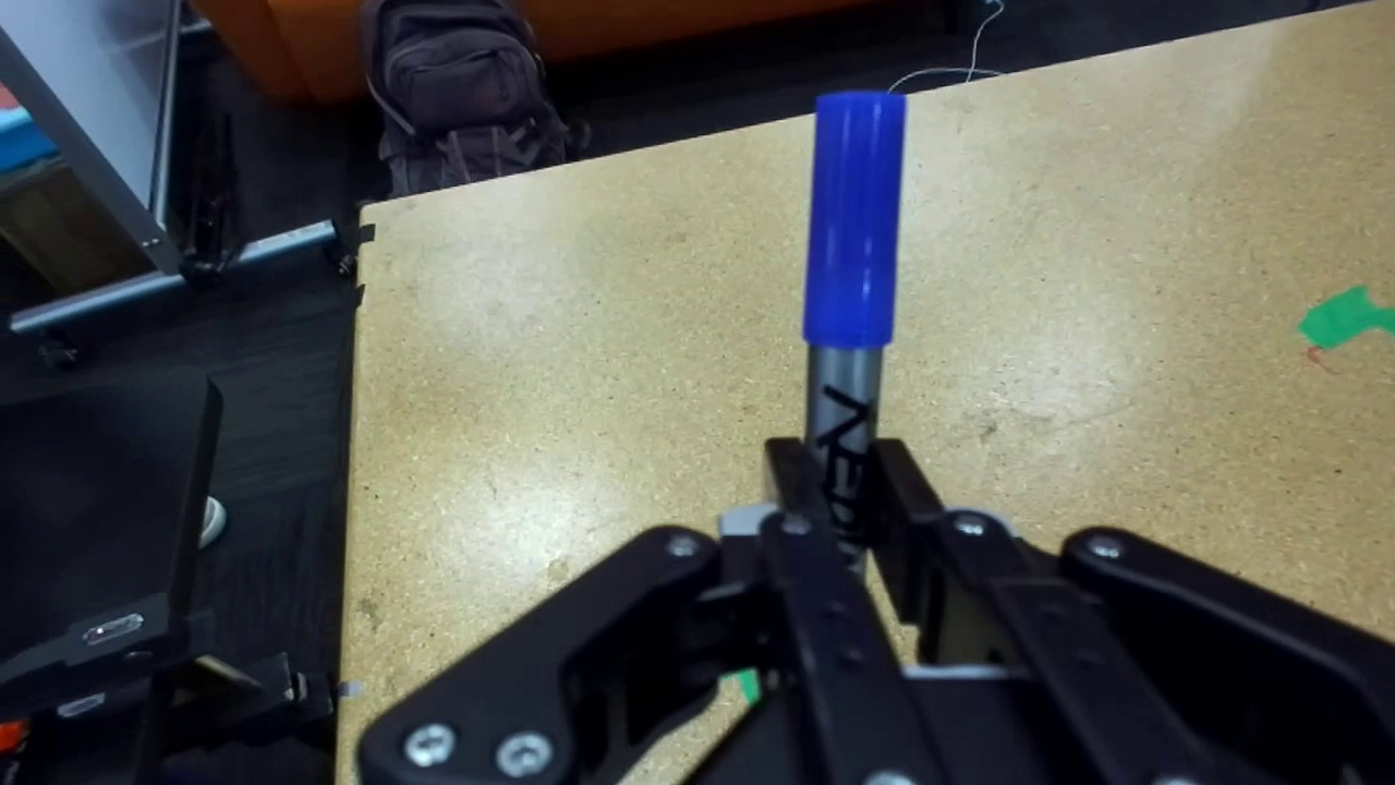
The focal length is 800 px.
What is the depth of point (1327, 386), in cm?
42.4
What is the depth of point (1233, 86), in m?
0.582
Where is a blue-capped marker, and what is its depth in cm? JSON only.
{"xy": [859, 118], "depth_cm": 15.5}
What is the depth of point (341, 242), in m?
1.503
